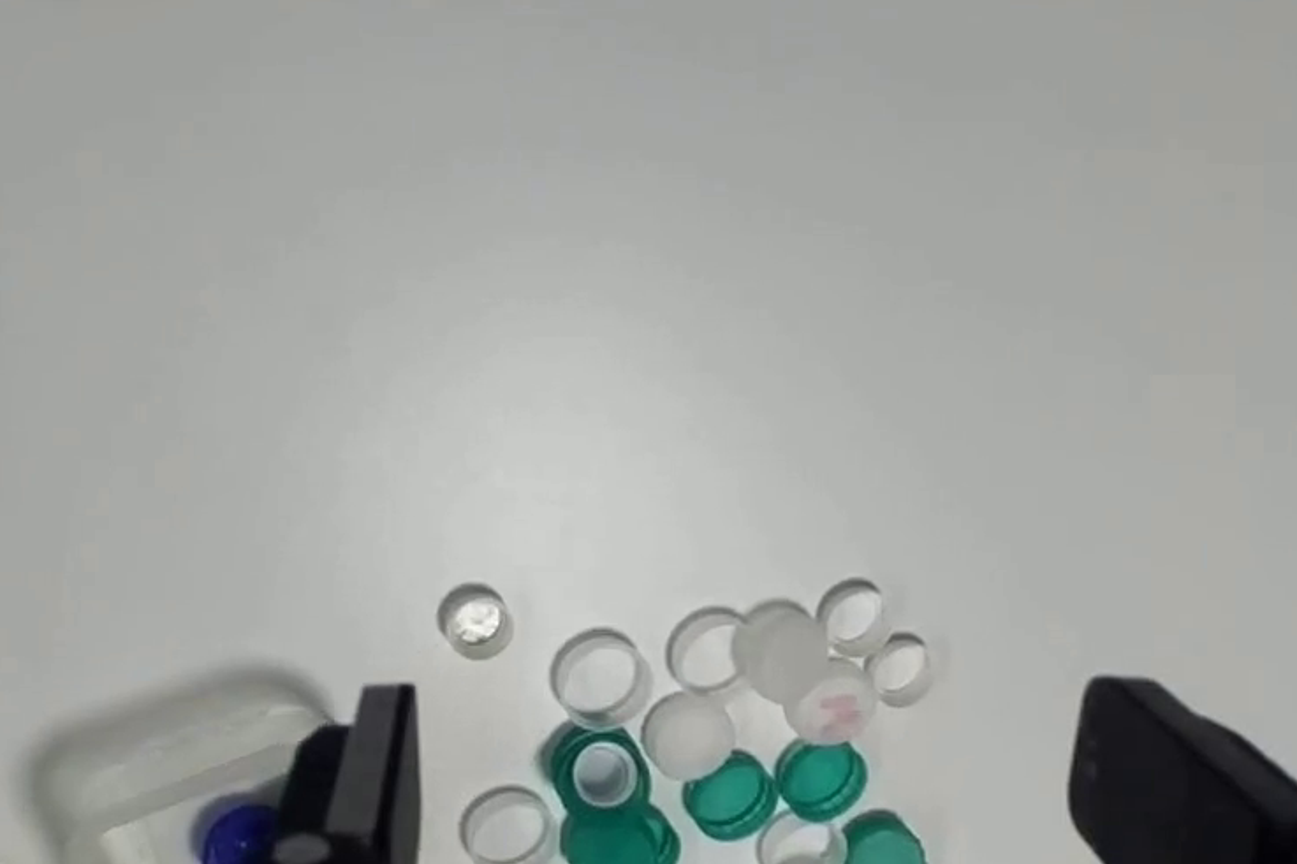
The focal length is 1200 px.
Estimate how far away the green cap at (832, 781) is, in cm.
57.3
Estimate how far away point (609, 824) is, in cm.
52.5
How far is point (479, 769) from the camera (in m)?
0.511
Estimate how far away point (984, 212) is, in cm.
47.3
